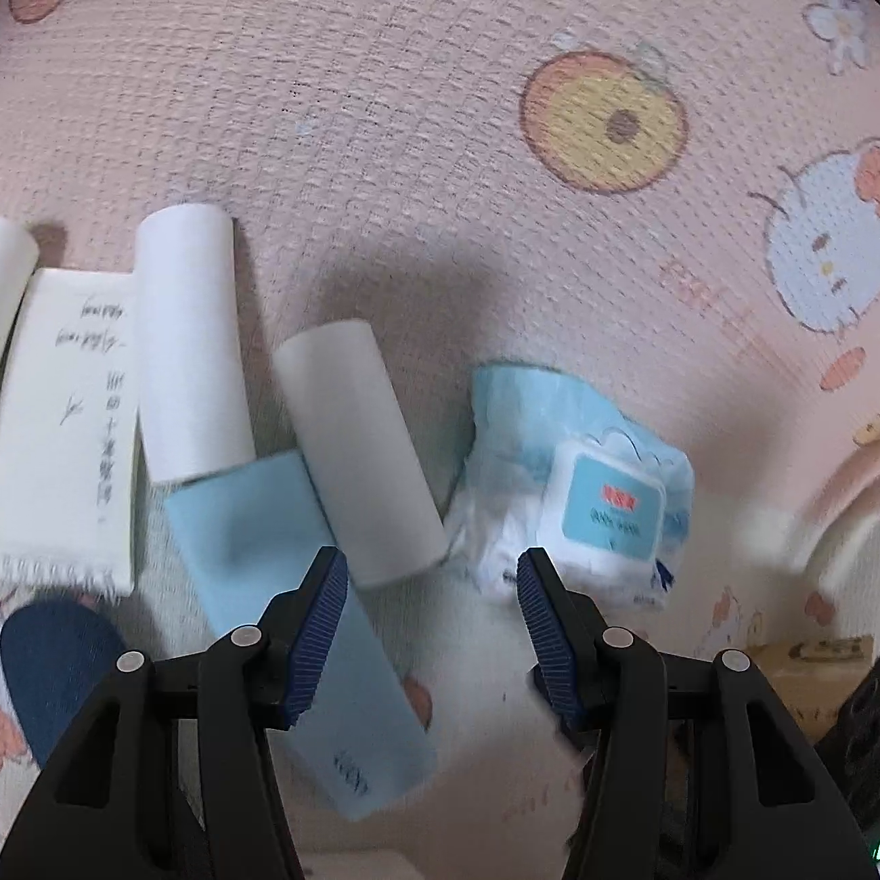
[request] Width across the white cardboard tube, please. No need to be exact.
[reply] Something like 0.04 m.
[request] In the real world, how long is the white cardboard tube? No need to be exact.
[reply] Maybe 0.09 m.
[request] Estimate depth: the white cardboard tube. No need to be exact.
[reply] Close to 0.14 m.
